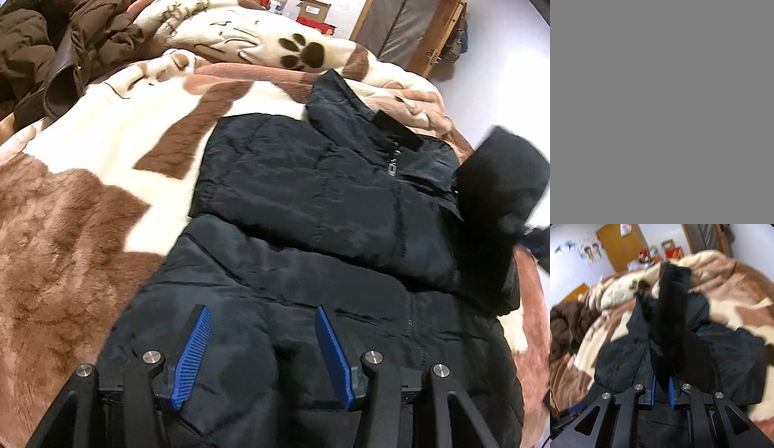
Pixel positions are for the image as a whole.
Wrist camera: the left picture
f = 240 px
> Of the two, point (423, 132) and point (338, 282), which one is farther back?
Point (423, 132)
> Tell me the distance from the camera to point (163, 198).
23.2 centimeters
> Pick the farther one: the black jacket located at (323, 196) or point (165, 275).
The black jacket located at (323, 196)
> Relative to the camera, is point (435, 129) nearer than point (339, 306)?
No
